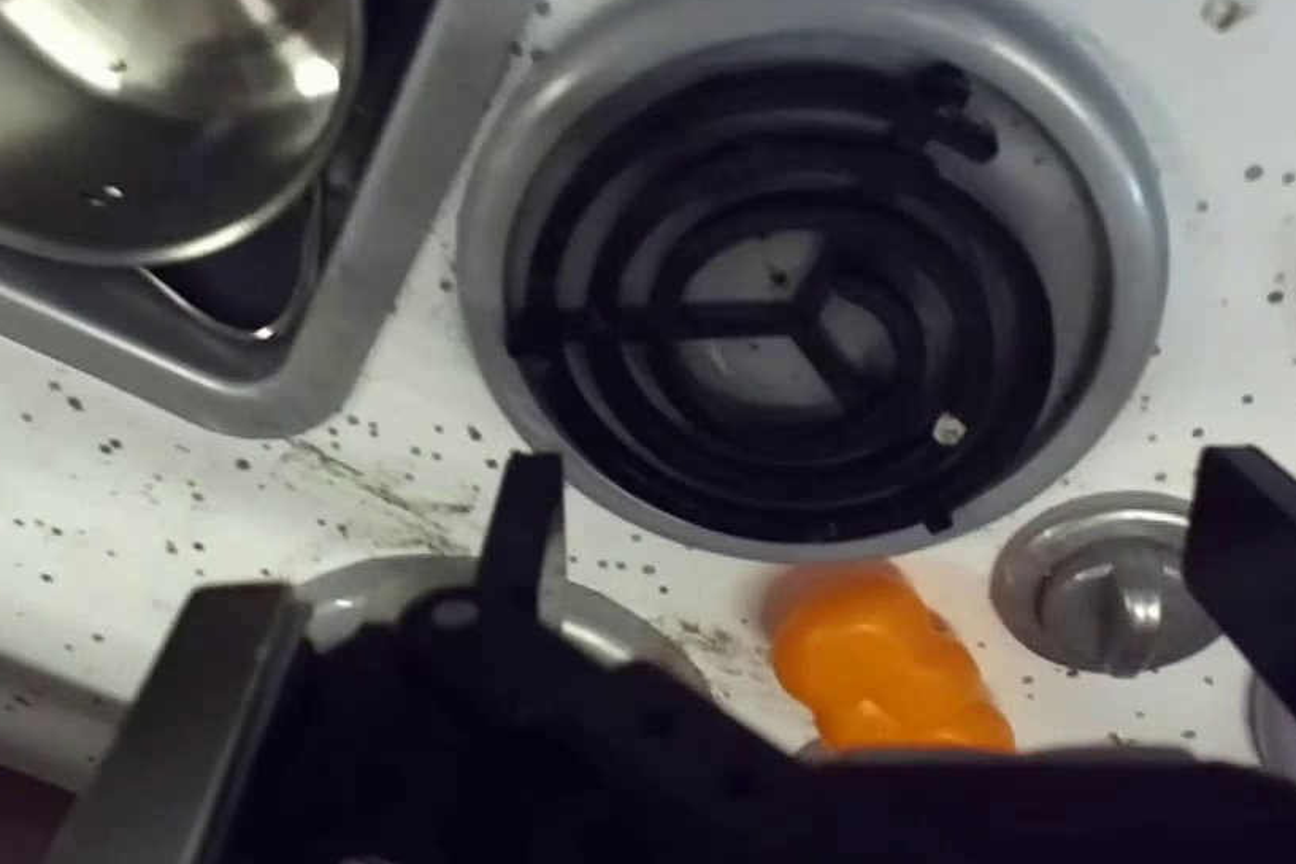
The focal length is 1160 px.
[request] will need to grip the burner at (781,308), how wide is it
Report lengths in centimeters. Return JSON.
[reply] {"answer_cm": 10.1}
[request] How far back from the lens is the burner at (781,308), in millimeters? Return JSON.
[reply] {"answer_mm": 222}
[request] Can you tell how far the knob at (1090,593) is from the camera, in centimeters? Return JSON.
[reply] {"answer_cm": 25.2}
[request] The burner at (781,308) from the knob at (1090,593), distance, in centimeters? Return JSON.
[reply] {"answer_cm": 9.7}
